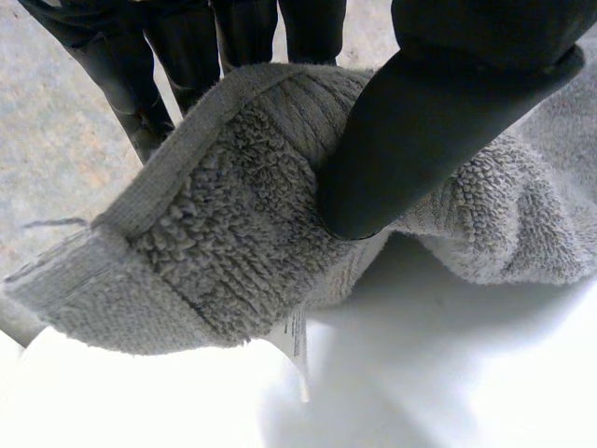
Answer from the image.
Question: does the spot at pixel (71, 352) sit closer to the lens than the spot at pixel (6, 229) does
Write 1 for yes and 0 for no.
Answer: 1

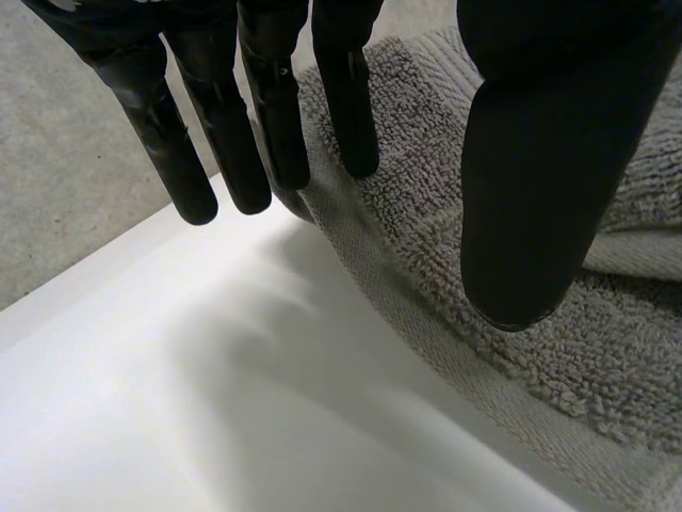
Question: does the spot at pixel (23, 85) sit closer to the lens than the spot at pixel (165, 202) does
Write 1 for yes and 0 for no.
Answer: 1

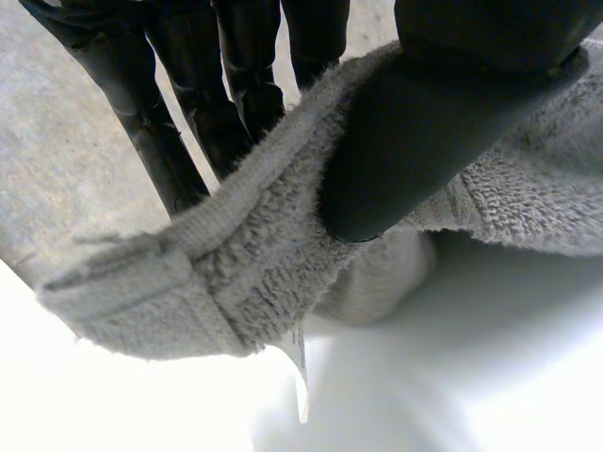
Question: does the spot at pixel (87, 221) sit closer to the lens than the spot at pixel (62, 419) does
Write 1 for yes and 0 for no.
Answer: 0

